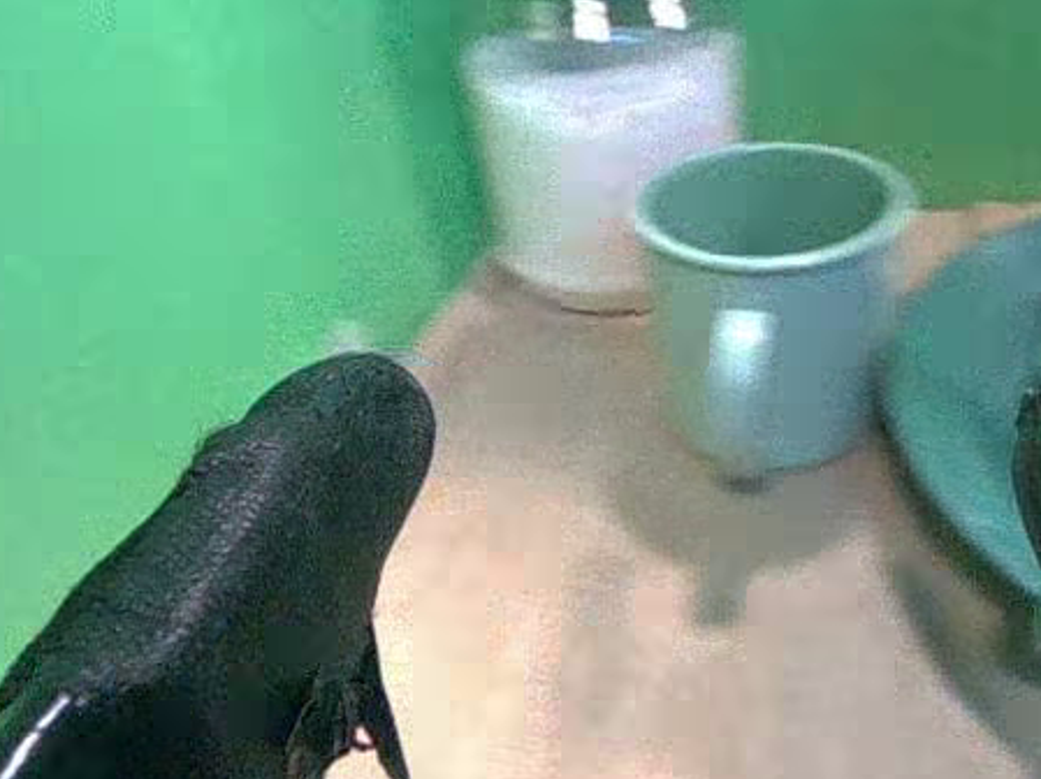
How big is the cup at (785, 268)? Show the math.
Actual span ≈ 10.5 cm
Endpoints: (761, 145), (823, 459)
Span in pixels = √((823 - 761)² + (459 - 145)²) = 320 px
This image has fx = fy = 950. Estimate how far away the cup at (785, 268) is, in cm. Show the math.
Distance from the camera = focal length · actual span / span in pixels = 950 · 10.5 / 320 = 31.2 cm
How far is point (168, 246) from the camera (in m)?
0.256
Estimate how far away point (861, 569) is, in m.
0.259
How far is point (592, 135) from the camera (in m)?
0.338
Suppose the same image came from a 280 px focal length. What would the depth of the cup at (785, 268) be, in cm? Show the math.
Distance from the camera = focal length · actual span / span in pixels = 280 · 10.5 / 320 = 9.2 cm
